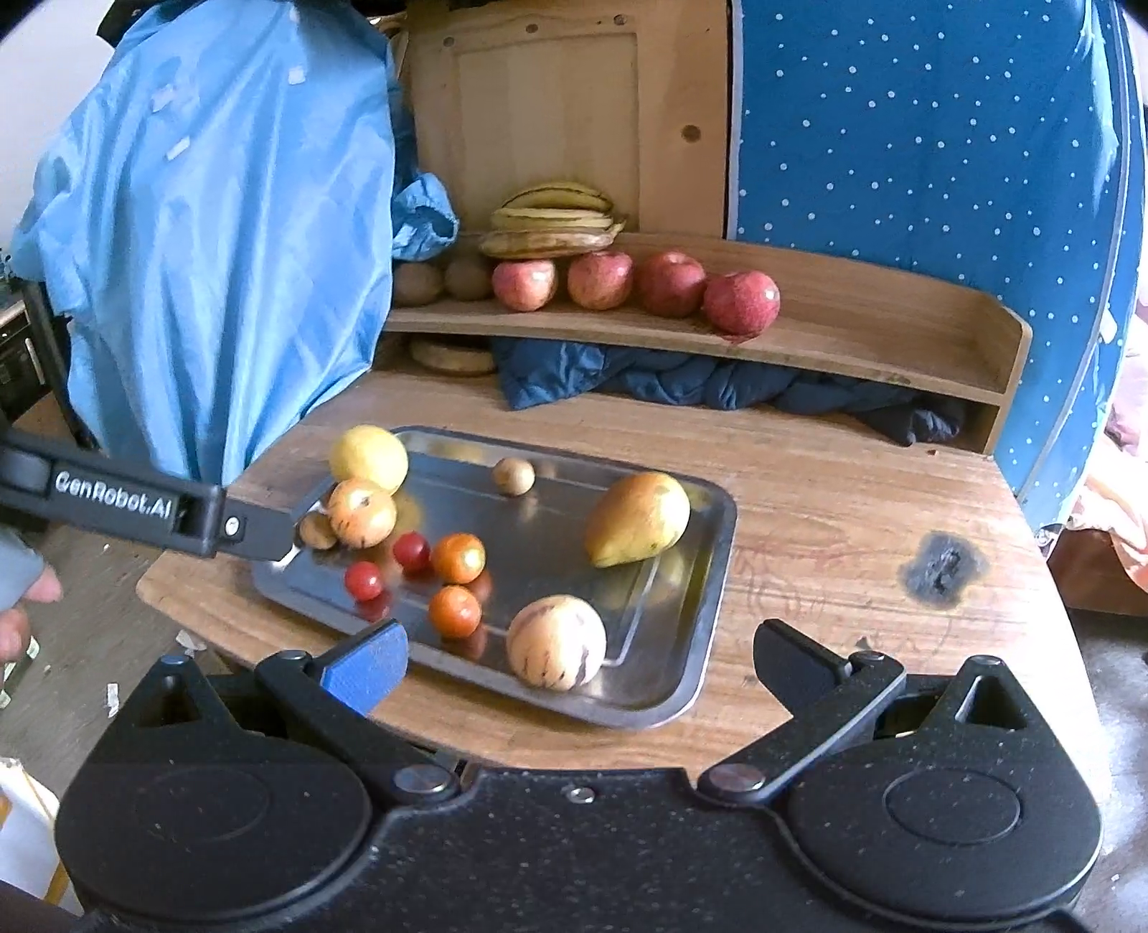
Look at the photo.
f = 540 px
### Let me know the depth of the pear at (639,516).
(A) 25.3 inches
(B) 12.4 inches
B

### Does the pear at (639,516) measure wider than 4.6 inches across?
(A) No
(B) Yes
A

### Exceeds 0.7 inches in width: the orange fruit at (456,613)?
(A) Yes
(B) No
A

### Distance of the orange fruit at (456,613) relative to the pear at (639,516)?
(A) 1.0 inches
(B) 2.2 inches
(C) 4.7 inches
C

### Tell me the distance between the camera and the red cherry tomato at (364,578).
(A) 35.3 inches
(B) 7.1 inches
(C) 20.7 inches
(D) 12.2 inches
D

